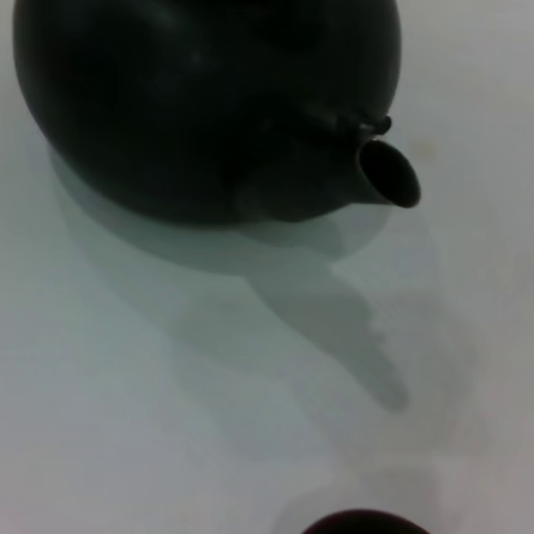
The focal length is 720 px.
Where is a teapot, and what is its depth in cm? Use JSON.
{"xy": [215, 90], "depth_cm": 20.2}
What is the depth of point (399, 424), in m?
0.230
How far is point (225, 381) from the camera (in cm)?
23.0
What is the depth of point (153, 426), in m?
0.217
